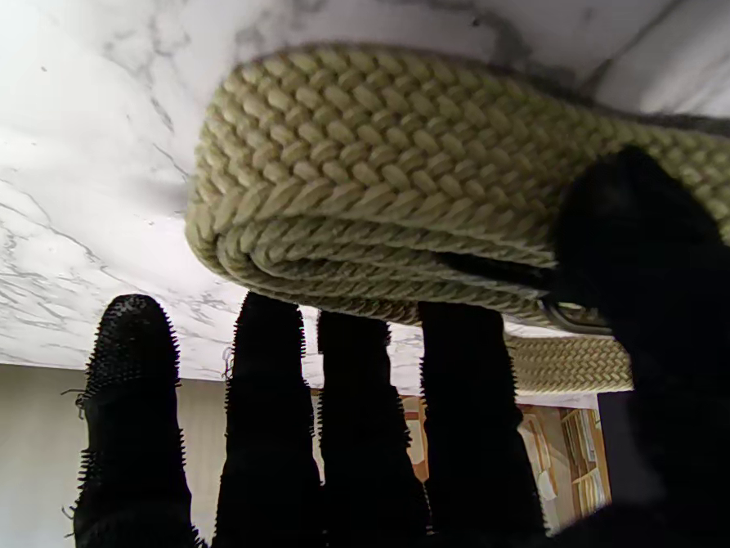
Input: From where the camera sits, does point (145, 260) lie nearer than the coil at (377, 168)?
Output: no
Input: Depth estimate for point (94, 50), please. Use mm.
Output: I'd estimate 82 mm.
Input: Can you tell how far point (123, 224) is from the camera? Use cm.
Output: 14.6 cm, roughly.
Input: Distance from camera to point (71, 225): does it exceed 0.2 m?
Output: no
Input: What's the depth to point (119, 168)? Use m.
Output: Its depth is about 0.117 m.
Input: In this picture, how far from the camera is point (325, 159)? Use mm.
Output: Depth: 69 mm.
